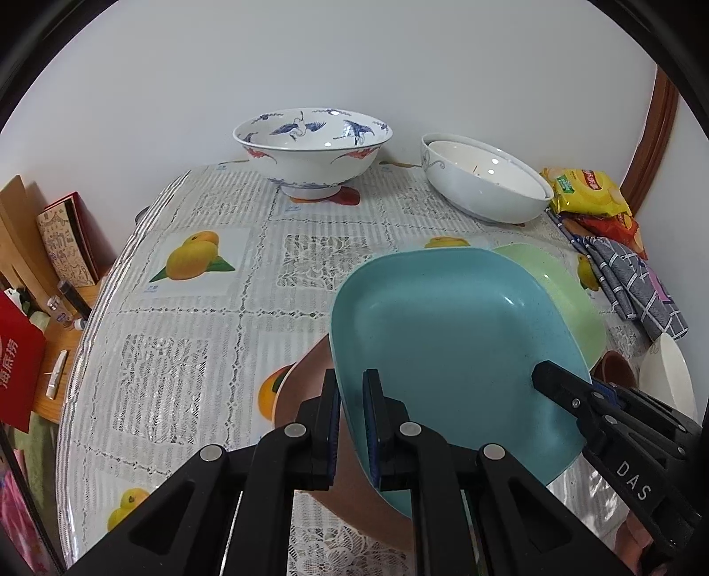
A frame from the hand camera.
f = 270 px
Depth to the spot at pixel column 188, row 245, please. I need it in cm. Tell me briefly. Roughly 23 cm from the viewpoint.
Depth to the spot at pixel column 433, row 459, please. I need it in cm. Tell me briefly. Roughly 6 cm from the viewpoint.
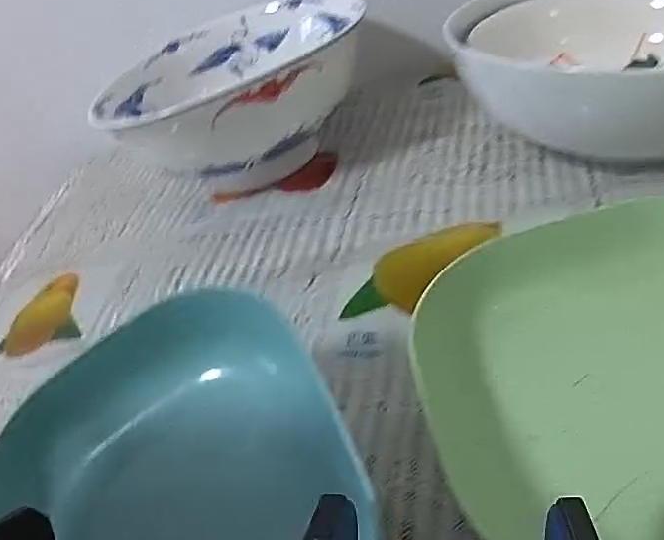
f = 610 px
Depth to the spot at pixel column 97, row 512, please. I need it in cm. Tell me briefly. Roughly 18 cm from the viewpoint.
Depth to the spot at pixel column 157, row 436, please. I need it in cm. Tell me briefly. Roughly 20 cm from the viewpoint.
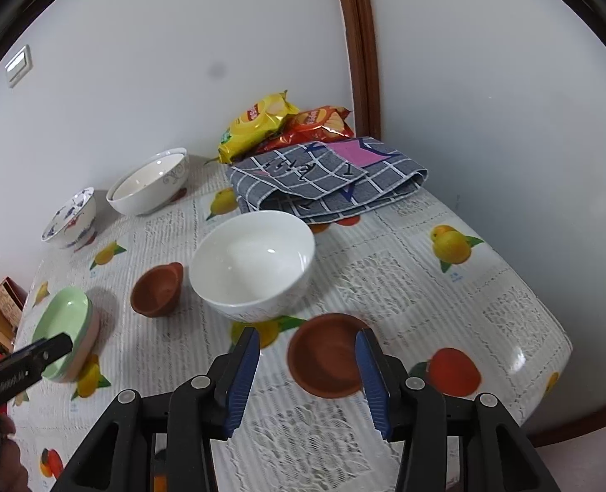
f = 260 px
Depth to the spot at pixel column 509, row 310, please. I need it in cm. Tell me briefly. Roughly 20 cm from the viewpoint.
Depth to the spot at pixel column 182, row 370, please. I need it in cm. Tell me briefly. Roughly 21 cm from the viewpoint.
